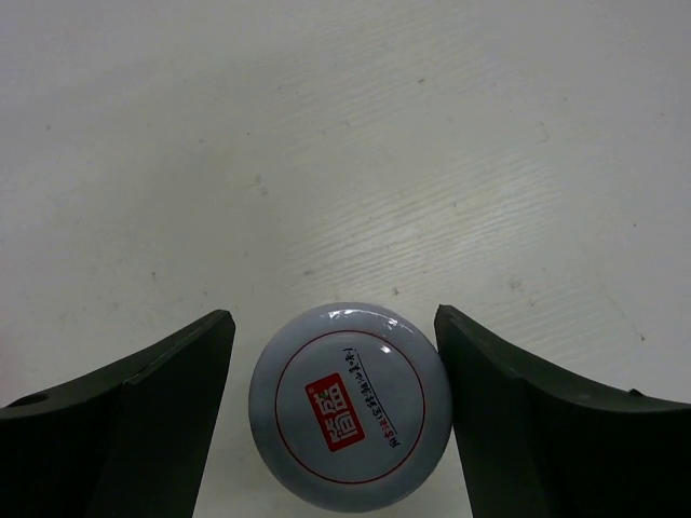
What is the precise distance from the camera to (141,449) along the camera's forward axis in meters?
0.086

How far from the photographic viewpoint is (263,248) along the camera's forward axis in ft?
0.748

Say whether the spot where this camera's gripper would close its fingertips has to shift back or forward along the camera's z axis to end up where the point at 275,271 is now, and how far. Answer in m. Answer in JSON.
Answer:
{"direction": "forward", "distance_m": 0.077}

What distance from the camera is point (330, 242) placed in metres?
0.226

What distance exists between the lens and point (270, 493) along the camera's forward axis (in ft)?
0.699

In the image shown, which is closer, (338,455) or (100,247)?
(338,455)

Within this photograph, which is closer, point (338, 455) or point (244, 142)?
point (338, 455)

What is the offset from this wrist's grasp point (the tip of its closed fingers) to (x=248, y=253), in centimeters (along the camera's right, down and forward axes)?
(-4.8, -2.4, 7.9)

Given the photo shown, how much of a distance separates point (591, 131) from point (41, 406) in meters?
0.255

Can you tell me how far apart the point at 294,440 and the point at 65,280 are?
0.186 m

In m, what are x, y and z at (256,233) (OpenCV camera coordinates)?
(-0.049, -0.016, 0.229)

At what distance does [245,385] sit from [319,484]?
11.1 cm

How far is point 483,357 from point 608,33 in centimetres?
22.8

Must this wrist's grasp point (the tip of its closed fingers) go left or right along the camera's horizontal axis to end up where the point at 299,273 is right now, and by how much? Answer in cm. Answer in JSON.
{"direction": "left", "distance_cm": 2.0}

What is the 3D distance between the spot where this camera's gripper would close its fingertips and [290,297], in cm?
7.9

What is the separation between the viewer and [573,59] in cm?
22.9

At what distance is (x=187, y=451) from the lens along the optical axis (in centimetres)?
10.8

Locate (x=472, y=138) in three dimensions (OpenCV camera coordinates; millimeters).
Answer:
(67, -67, 227)

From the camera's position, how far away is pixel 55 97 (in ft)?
0.813

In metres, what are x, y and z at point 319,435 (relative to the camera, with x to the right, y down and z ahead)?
(-0.008, 0.049, 0.120)

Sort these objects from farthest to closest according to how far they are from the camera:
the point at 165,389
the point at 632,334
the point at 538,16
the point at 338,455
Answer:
the point at 538,16 > the point at 632,334 > the point at 338,455 > the point at 165,389

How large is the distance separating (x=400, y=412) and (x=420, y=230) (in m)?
0.122

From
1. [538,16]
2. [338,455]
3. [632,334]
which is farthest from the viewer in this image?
[538,16]

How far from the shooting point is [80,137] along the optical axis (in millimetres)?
244

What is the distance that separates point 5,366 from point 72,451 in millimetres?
222

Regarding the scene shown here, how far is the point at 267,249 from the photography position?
22.8cm
